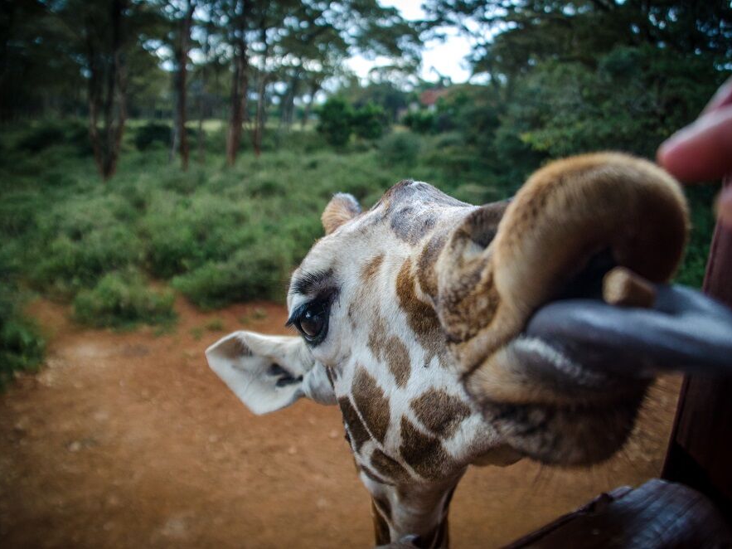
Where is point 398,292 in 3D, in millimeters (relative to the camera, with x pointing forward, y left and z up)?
(1403, -102, -56)

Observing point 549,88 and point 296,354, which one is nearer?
point 296,354

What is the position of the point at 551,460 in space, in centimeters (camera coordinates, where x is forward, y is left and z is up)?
(85, -35, -36)

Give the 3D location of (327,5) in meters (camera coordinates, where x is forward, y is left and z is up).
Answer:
(20.24, 1.72, 12.16)

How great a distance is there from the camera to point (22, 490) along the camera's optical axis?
3981 millimetres

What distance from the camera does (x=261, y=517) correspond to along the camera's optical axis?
386 cm

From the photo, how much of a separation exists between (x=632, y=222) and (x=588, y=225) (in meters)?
0.07

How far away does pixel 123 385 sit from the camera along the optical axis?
5509 millimetres

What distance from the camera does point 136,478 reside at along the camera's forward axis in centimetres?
417

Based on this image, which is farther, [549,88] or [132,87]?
[132,87]

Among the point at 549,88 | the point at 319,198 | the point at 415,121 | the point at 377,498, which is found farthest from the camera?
the point at 415,121

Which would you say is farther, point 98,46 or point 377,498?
point 98,46

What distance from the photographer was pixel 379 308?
1.50m

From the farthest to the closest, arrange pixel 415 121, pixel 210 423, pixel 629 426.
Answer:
pixel 415 121 → pixel 210 423 → pixel 629 426

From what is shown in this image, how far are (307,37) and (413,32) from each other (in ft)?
17.6

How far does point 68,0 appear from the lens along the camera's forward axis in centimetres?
1541

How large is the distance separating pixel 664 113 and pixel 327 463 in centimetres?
849

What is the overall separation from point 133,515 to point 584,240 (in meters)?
4.38

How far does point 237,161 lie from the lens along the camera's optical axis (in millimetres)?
21185

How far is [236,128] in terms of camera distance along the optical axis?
19.1 metres

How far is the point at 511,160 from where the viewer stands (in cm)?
1427

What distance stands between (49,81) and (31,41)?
362 inches

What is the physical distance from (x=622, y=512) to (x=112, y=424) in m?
5.05
